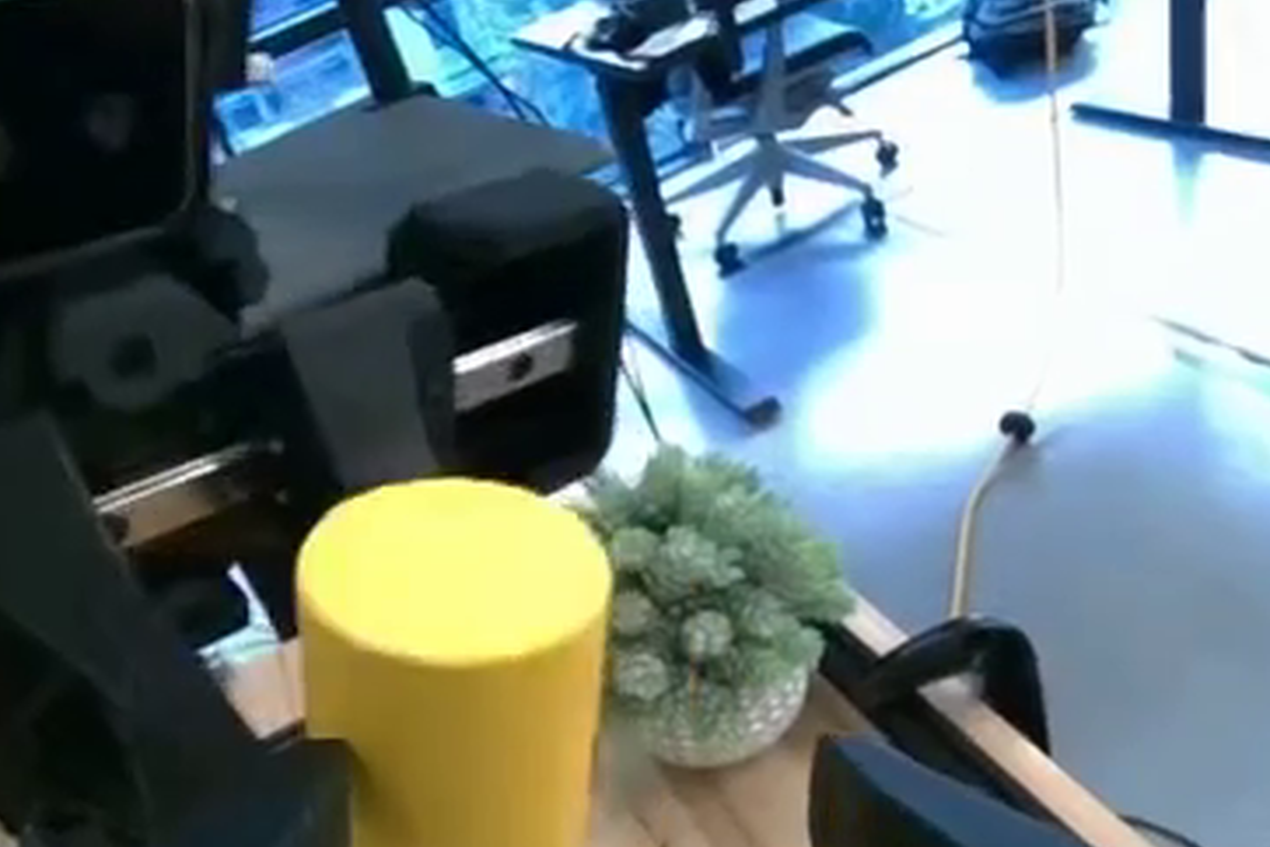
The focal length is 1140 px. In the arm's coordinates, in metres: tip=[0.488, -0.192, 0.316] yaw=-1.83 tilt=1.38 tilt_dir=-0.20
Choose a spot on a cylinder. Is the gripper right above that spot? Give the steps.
Cylinder: pixel (453, 761)
Going straight down, the gripper lands at: (597, 781)
Offset right in the image ≈ -0.012 m
Offset up in the image ≈ 0.000 m
Image right, in the arm's axes = (cos(yaw), sin(yaw)) = (cos(-1.83), sin(-1.83)) = (-0.256, -0.967)
Image up, in the arm's axes = (-sin(yaw), cos(yaw)) = (0.967, -0.256)
Move = offset right × image right + offset up × image up = -0.012 × (-0.256, -0.967) + 0.000 × (0.967, -0.256) = (0.003, 0.012) m
Target = tip + move = (0.488, -0.192) + (0.003, 0.012) = (0.491, -0.180) m
Distance to move = √(0.003² + 0.012²) = 0.012 m
Lined up (within 0.02 m)? 0.012 < 0.02, so yes
